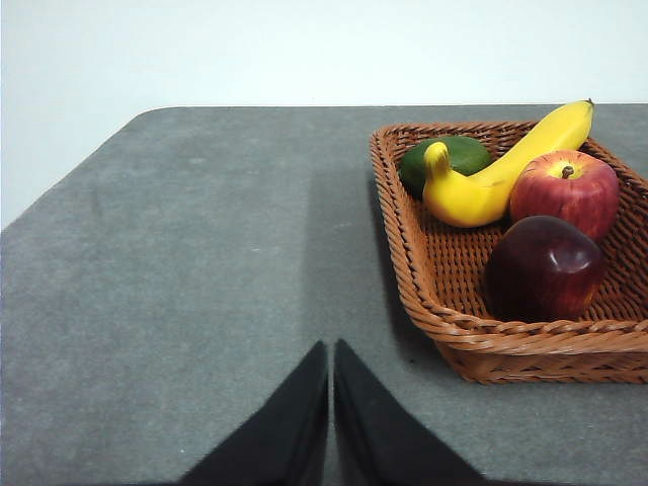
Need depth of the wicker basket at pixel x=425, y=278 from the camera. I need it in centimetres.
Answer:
24.8 cm.
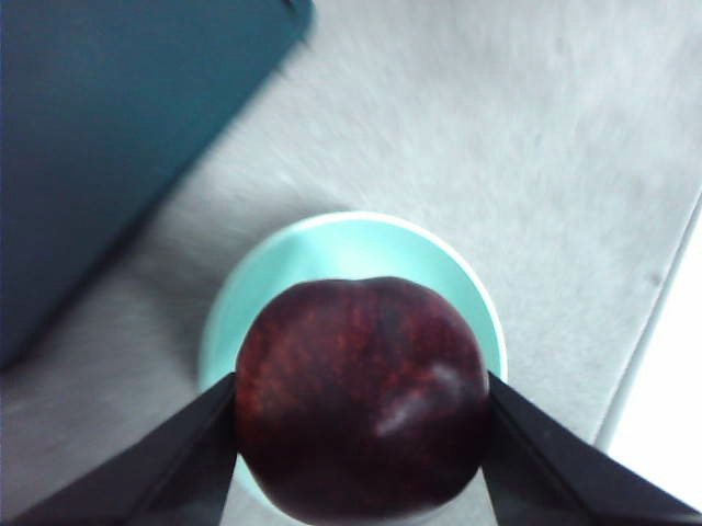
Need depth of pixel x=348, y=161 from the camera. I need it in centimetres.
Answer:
27.8 cm.
